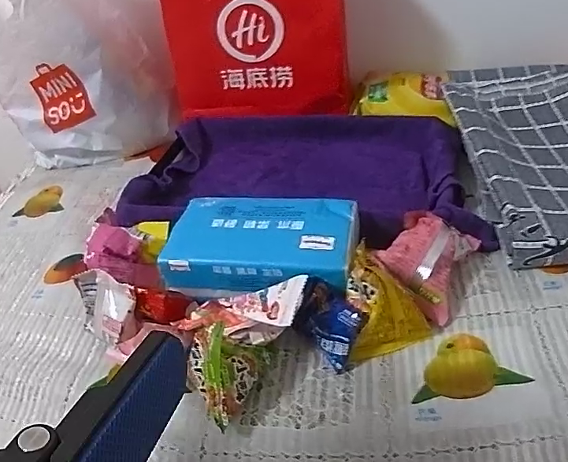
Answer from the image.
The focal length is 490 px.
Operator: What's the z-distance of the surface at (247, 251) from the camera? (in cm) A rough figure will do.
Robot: around 38 cm
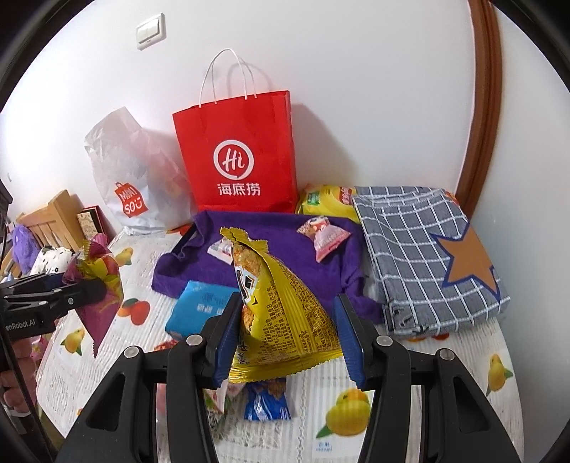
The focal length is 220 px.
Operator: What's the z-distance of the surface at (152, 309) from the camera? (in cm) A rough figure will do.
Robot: around 32 cm
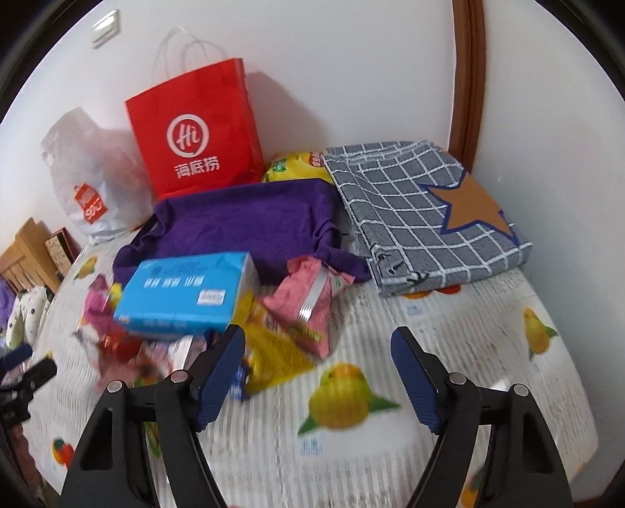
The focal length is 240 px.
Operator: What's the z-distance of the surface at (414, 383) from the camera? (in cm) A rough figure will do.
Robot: around 8 cm
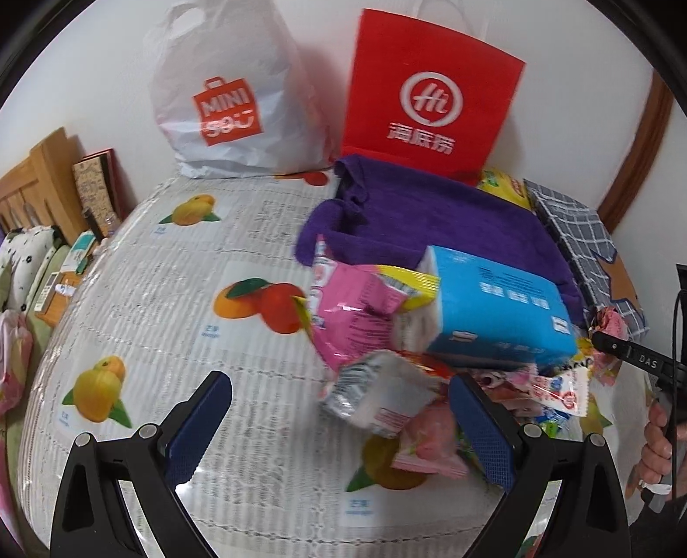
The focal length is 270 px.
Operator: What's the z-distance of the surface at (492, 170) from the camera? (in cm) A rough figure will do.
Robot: around 42 cm
